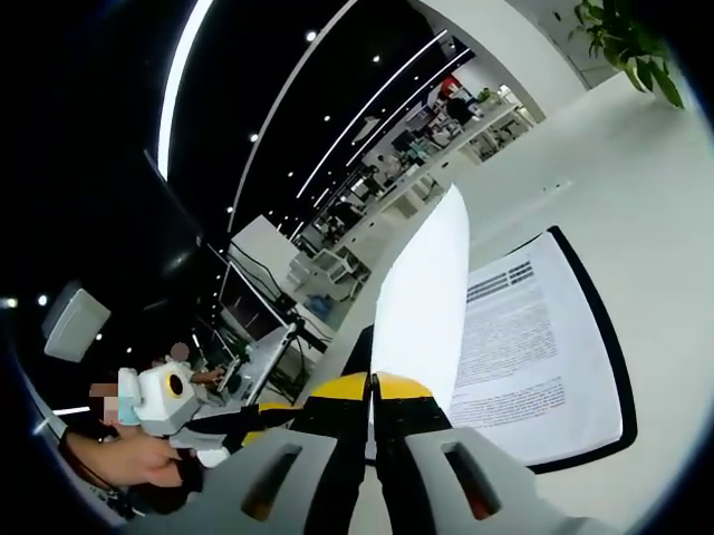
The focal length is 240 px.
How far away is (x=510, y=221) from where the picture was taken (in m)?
0.398

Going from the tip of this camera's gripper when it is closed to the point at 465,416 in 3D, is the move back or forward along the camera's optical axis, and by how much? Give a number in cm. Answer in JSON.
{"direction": "forward", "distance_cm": 6.5}

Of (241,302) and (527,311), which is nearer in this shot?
(527,311)

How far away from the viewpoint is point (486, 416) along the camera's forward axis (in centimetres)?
17.1

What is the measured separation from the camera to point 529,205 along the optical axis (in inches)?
14.69

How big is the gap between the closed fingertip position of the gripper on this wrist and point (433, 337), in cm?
4.4

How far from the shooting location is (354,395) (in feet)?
0.288

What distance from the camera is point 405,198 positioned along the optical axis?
10.602 feet

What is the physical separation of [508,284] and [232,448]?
0.387 metres

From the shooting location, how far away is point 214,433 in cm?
17.1

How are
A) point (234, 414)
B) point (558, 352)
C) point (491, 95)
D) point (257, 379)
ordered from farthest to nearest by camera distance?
point (491, 95) → point (257, 379) → point (234, 414) → point (558, 352)

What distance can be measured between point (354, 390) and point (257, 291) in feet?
1.851

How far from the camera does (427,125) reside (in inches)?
163.83

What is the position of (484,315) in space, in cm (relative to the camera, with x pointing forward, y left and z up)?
(27.9, -15.5, -5.7)

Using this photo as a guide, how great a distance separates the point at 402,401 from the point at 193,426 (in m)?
0.248

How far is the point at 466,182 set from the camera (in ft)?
2.745

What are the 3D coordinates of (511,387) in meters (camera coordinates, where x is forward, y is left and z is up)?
(0.174, -0.138, -0.110)

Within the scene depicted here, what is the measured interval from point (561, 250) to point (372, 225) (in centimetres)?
261.9

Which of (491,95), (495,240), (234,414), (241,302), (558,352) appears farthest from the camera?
(491,95)

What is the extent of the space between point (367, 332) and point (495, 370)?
38.4cm

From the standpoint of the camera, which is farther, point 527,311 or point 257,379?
point 257,379

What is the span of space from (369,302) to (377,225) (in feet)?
6.967

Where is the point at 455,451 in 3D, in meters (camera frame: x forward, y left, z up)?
(0.052, -0.027, -0.054)

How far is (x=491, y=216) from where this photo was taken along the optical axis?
48.0cm

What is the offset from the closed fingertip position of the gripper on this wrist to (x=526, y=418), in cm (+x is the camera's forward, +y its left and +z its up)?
(1.1, -13.2, -6.3)

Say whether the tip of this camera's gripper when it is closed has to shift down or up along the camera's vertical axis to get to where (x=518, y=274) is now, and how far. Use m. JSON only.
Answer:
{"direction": "up", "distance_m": 0.058}

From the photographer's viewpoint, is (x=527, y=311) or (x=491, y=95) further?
(x=491, y=95)
